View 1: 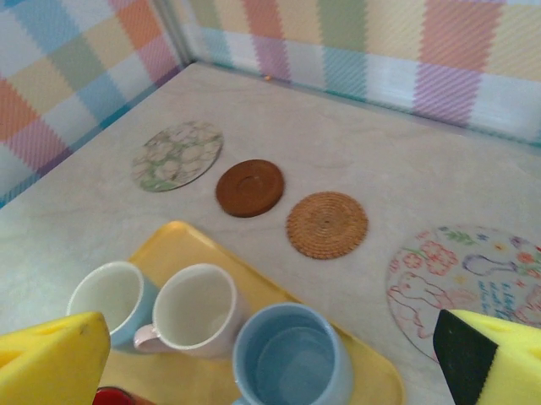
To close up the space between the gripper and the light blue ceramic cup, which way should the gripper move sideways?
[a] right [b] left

[b]

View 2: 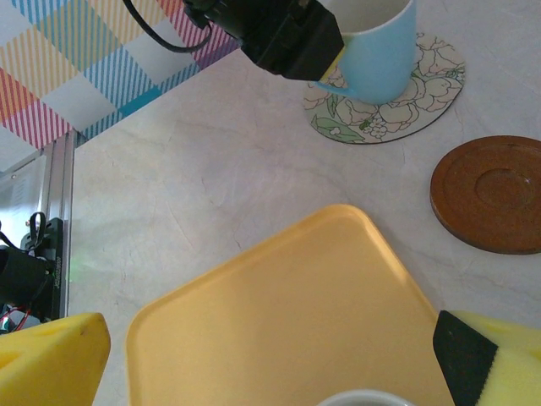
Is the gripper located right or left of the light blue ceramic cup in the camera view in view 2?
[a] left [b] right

[a]

